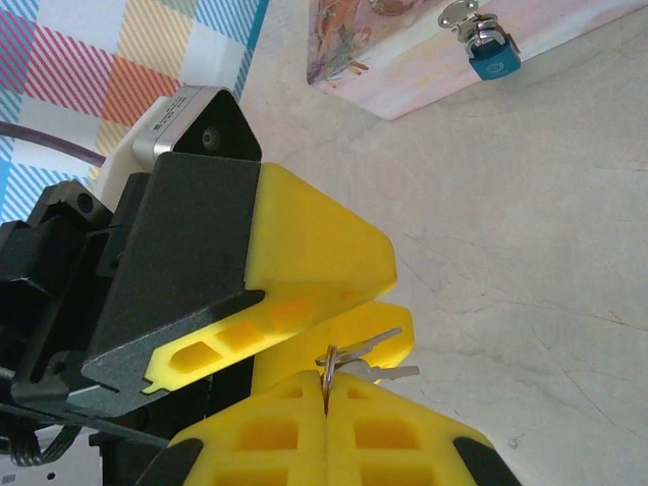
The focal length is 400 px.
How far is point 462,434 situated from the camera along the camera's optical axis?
6.3 centimetres

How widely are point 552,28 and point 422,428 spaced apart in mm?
256

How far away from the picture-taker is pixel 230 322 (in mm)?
80

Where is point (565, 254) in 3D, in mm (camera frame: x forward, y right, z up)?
(231, 140, -6)

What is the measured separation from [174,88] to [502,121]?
49.3 centimetres

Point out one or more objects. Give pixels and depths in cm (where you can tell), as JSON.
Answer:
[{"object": "key", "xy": [368, 372]}, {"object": "pink tin", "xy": [396, 49], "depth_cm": 24.9}, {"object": "small blue padlock", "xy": [493, 54], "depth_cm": 23.9}]

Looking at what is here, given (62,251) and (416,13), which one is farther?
(416,13)

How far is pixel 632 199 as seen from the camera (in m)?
0.210

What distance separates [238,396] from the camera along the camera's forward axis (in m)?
0.135

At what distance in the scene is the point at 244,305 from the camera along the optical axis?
0.078 m

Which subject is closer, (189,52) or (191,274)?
(191,274)

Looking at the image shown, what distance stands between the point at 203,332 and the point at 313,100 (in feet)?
1.327

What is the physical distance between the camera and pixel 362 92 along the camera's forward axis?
0.988 feet

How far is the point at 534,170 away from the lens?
0.250 m

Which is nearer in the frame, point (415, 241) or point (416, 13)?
point (416, 13)

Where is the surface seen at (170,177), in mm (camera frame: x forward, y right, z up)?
(98, -38, 16)

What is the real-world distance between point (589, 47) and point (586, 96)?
0.098 feet

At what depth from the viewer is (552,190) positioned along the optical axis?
24.1 cm
